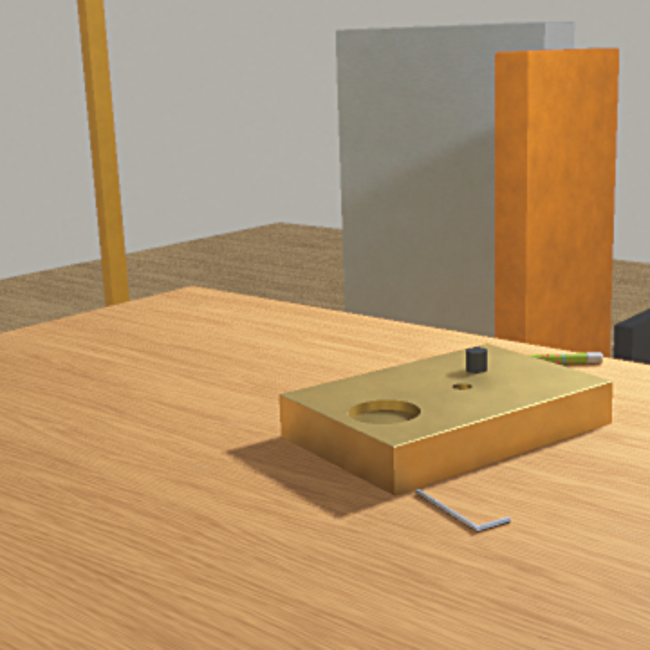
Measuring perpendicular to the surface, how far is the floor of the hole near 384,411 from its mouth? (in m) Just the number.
0.007
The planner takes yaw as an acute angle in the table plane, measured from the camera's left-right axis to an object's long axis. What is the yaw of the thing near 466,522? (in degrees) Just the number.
62
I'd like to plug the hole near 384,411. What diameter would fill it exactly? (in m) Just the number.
0.046
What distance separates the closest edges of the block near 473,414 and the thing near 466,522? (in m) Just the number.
0.006
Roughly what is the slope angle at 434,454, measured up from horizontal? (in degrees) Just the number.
90
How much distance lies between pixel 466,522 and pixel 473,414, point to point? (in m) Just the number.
0.098
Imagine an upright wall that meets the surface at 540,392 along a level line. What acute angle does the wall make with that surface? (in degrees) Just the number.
88
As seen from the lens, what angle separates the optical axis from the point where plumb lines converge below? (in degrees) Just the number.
75
